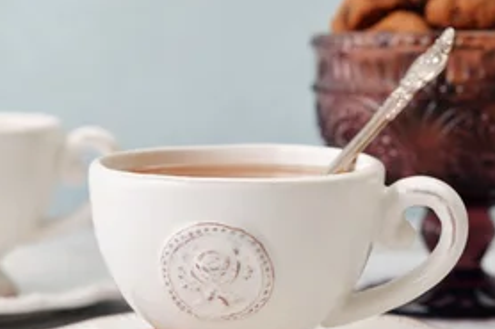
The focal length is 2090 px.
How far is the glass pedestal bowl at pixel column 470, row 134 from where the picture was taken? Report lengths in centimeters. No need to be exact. 79 centimetres.
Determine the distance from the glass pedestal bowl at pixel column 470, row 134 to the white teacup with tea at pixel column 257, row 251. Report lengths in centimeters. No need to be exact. 18 centimetres.
